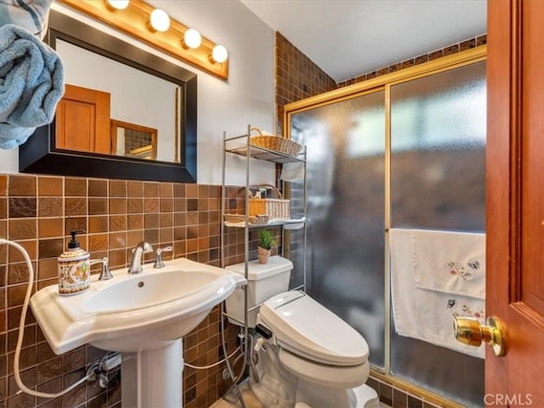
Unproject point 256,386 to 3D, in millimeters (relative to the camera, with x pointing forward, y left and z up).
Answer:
(1503, 91, -1052)

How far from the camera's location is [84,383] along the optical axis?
0.94 metres

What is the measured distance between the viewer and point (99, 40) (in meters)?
0.99

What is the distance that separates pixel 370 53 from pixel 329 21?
1.69 feet

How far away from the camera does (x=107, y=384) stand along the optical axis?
1.00 meters

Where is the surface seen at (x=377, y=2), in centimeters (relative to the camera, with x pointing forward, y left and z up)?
(155, -61, 118)

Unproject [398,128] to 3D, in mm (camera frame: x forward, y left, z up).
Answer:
(1508, -711, 428)

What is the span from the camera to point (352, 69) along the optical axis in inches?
90.6

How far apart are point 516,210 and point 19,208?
1228mm

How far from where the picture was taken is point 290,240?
6.23 ft

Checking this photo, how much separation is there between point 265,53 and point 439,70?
103 centimetres

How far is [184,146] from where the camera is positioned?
1.24 metres

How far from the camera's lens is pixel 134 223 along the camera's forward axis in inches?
41.9

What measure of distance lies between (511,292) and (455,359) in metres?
1.26

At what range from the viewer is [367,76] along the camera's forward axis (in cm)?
236

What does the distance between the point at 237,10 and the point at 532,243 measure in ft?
5.82

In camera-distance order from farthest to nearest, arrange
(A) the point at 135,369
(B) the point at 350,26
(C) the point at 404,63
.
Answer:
(C) the point at 404,63, (B) the point at 350,26, (A) the point at 135,369

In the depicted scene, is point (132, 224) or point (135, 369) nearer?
point (135, 369)

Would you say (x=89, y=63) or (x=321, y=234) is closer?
(x=89, y=63)

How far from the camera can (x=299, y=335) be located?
1.16 meters

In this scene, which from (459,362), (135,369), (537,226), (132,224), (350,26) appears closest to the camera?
(537,226)

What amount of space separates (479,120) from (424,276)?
31.8 inches
